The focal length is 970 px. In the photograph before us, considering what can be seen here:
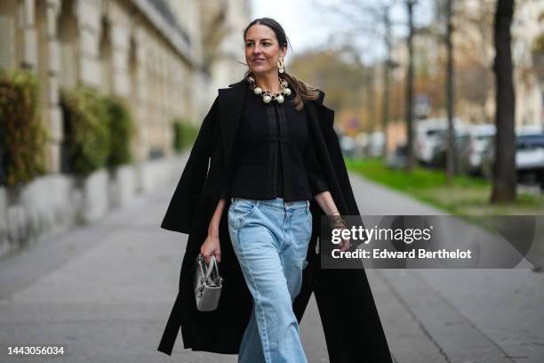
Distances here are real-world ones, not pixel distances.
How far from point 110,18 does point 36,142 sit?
900cm

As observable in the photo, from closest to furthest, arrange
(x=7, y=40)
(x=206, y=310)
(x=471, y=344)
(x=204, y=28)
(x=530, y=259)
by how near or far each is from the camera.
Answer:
(x=206, y=310) < (x=471, y=344) < (x=530, y=259) < (x=7, y=40) < (x=204, y=28)

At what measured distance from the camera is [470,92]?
52.8m

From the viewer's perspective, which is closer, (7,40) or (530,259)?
(530,259)

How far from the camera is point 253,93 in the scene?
426 centimetres

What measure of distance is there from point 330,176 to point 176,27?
3160 centimetres

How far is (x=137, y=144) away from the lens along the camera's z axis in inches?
890

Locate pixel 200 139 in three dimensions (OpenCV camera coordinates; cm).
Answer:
(-32, -19, 430)

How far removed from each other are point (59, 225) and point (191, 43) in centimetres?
3040

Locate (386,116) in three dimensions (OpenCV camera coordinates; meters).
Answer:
(4.95, -2.79, 41.91)

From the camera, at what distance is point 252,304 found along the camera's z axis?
4379 mm

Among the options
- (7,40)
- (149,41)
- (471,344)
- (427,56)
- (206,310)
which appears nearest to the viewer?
(206,310)

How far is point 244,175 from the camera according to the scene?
414cm

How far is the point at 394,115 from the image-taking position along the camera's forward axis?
68.4 meters

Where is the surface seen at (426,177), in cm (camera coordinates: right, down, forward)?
(457, -12, 2866)

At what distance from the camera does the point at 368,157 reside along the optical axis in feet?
196

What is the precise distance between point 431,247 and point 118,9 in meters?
17.0

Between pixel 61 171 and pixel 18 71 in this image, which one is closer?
pixel 18 71

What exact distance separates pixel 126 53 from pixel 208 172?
1803cm

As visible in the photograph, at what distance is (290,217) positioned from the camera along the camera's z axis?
4145mm

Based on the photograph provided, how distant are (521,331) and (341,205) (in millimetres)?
2661

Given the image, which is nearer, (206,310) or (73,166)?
(206,310)

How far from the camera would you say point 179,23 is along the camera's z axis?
3669 cm
